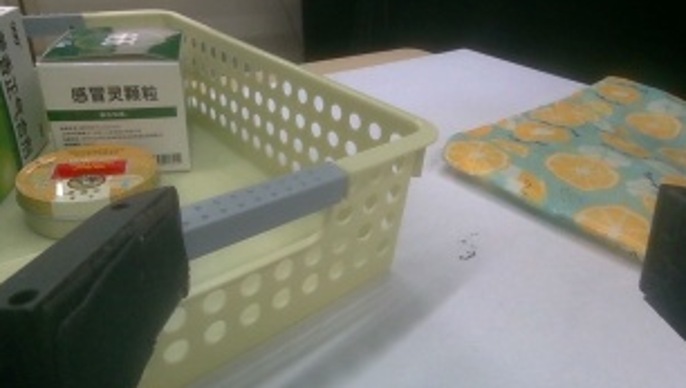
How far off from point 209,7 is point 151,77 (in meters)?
1.48

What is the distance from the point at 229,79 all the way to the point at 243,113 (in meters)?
0.03

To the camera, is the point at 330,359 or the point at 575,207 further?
the point at 575,207

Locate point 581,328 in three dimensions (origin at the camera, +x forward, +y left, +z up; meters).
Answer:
(0.236, -0.117, -0.066)

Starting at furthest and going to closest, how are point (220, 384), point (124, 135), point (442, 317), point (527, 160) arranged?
point (527, 160) > point (124, 135) > point (442, 317) > point (220, 384)

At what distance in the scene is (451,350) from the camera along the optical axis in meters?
0.22

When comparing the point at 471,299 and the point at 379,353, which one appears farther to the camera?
the point at 471,299

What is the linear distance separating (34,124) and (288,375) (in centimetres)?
25.5

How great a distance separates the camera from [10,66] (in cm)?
30.0

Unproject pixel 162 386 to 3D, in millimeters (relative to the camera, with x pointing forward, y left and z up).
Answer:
(185, 66, -71)

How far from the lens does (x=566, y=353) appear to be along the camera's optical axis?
0.725ft

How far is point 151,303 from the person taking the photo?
3.15 inches

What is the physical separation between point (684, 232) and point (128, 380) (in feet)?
0.30

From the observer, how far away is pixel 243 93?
335 mm

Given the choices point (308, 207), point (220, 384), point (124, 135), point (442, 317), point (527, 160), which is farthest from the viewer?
point (527, 160)

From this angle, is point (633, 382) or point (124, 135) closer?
point (633, 382)

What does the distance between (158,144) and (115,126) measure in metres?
0.03

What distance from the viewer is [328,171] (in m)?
0.18

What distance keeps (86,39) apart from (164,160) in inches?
3.76

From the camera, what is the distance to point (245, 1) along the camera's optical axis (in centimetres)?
169.8

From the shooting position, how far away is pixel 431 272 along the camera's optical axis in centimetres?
26.5

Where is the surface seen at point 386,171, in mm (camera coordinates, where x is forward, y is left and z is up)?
(210, -19, 10)

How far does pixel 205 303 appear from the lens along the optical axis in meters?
0.18
